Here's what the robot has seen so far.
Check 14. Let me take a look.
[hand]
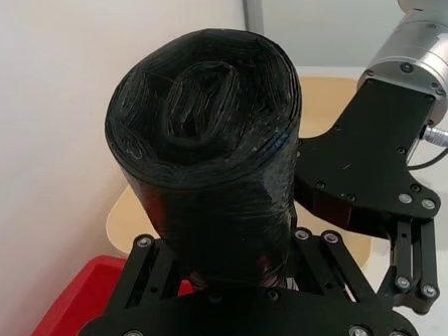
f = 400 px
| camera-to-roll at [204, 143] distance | 0.091 metres |
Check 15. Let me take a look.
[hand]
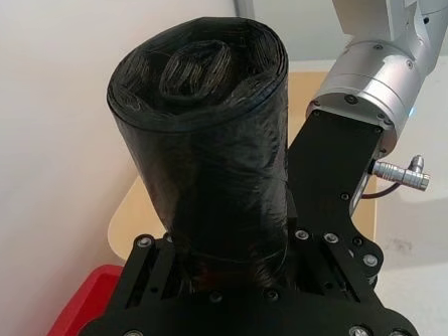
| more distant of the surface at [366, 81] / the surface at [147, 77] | The surface at [366, 81] |
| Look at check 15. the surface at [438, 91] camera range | 0.617 metres |
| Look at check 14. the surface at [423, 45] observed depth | 0.231 metres |
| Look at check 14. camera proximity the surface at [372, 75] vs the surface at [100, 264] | The surface at [372, 75] |
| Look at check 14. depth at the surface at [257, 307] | 0.124 metres |
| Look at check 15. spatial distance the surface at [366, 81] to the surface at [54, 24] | 0.262 metres |
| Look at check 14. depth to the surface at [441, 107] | 0.226 metres |
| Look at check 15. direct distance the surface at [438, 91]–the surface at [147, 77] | 0.635 metres |
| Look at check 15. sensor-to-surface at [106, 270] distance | 0.357 metres |
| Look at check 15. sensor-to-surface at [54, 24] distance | 0.332 metres |
